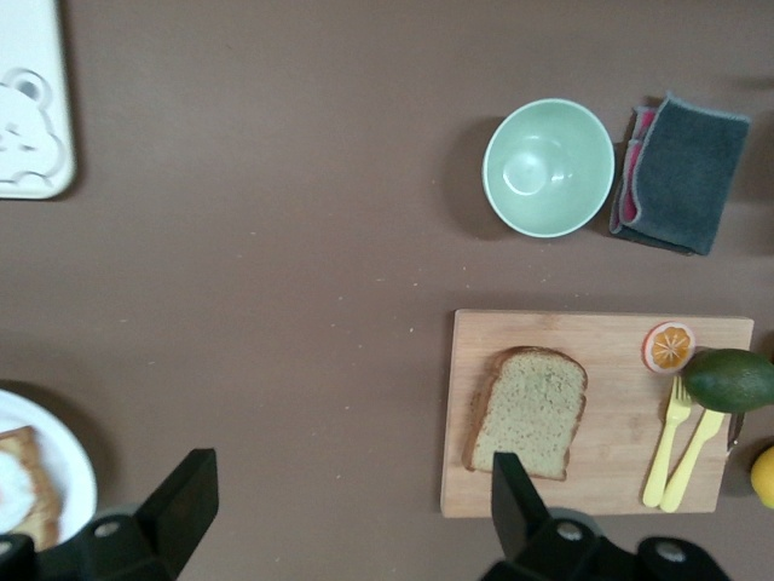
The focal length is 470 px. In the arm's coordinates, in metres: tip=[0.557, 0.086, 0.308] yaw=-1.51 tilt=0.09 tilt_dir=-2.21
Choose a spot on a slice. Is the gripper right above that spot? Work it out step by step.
Slice: pixel (530, 412)
Where the gripper would land: (353, 296)
Error right in the picture ≈ 0.180 m
Error up in the picture ≈ -0.121 m
Picture right, in the arm's axes = (cos(yaw), sin(yaw)) = (cos(-1.51), sin(-1.51)) = (0.061, -0.998)
Picture up, in the arm's axes = (-sin(yaw), cos(yaw)) = (0.998, 0.061)
Move = error right × picture right + error up × picture up = 0.180 × (0.061, -0.998) + (-0.121) × (0.998, 0.061) = (-0.110, -0.187) m
Goal = tip + move = (0.557, 0.086) + (-0.110, -0.187) = (0.447, -0.101) m
Distance to move = √((-0.110)² + (-0.187)²) = 0.217 m
Lined up (within 0.02 m)? 0.217 ≥ 0.02, so no
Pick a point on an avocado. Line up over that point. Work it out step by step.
Avocado: pixel (729, 379)
Where the gripper would land: (353, 296)
Error right in the picture ≈ 0.362 m
Error up in the picture ≈ -0.078 m
Picture right, in the arm's axes = (cos(yaw), sin(yaw)) = (cos(-1.51), sin(-1.51)) = (0.061, -0.998)
Picture up, in the arm's axes = (-sin(yaw), cos(yaw)) = (0.998, 0.061)
Move = error right × picture right + error up × picture up = 0.362 × (0.061, -0.998) + (-0.078) × (0.998, 0.061) = (-0.056, -0.366) m
Goal = tip + move = (0.557, 0.086) + (-0.056, -0.366) = (0.501, -0.280) m
Distance to move = √((-0.056)² + (-0.366)²) = 0.370 m
Lined up before moving (within 0.02 m)? 0.370 ≥ 0.02, so no
